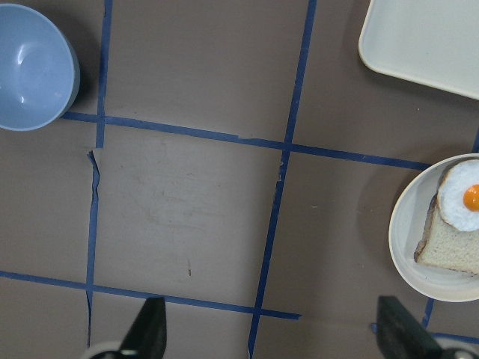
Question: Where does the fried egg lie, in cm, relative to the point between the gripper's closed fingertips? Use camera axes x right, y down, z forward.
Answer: [25.5, -4.2, 26.7]

